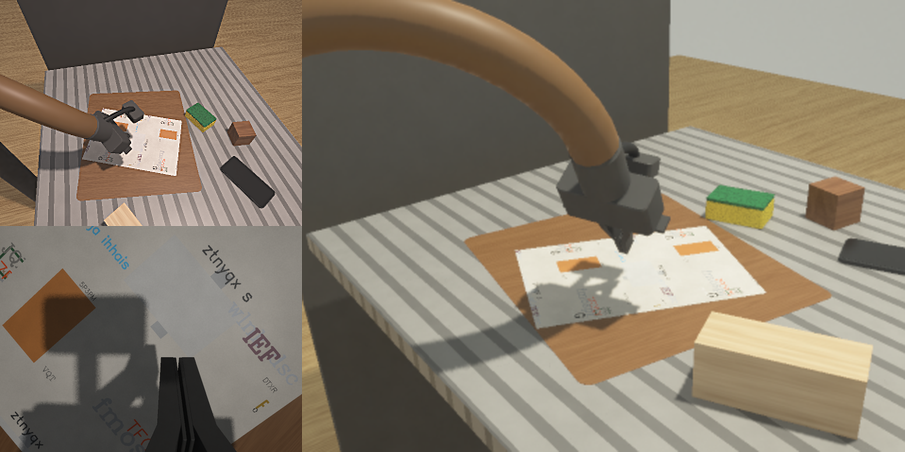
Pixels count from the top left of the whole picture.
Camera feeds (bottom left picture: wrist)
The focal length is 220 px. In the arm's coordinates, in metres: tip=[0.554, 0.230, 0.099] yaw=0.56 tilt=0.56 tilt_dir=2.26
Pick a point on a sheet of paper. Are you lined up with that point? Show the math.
Sheet of paper: at (138, 306)
Going straight down, the gripper lands at: (173, 351)
Error right in the picture ≈ -0.023 m
Error up in the picture ≈ 0.029 m
Picture right, in the arm's axes = (cos(yaw), sin(yaw)) = (cos(0.56), sin(0.56)) = (0.847, 0.531)
Picture up, in the arm's axes = (-sin(yaw), cos(yaw)) = (-0.531, 0.847)
Move = error right × picture right + error up × picture up = -0.023 × (0.847, 0.531) + 0.029 × (-0.531, 0.847) = (-0.035, 0.012) m
Target = tip + move = (0.554, 0.230) + (-0.035, 0.012) = (0.519, 0.242) m
Distance to move = √((-0.035)² + 0.012²) = 0.037 m
Lined up (within 0.02 m)? 0.037 ≥ 0.02, so no
